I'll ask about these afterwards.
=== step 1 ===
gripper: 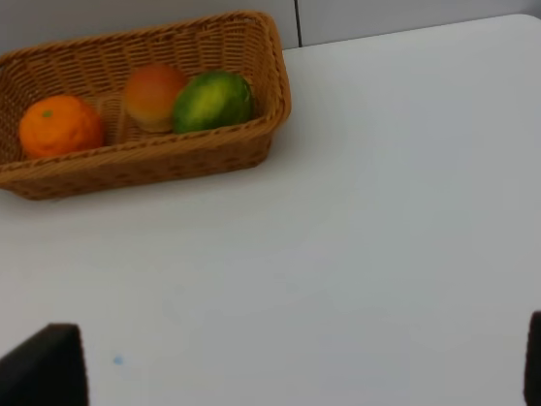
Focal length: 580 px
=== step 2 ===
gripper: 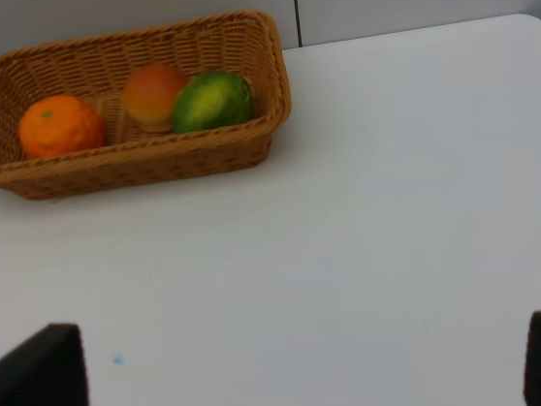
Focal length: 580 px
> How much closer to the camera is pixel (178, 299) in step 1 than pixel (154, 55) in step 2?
16.0 cm
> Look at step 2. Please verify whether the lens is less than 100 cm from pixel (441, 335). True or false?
true
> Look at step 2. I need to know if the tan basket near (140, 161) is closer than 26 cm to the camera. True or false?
false
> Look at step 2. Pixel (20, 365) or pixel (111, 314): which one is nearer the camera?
pixel (20, 365)
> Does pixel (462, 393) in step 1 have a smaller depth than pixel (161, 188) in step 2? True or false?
true
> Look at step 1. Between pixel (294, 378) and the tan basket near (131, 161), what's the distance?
21.7 cm
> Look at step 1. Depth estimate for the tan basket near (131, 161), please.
48.1 cm
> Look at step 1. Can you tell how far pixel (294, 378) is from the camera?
39.8 cm
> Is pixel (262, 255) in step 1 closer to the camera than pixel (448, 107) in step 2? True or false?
true
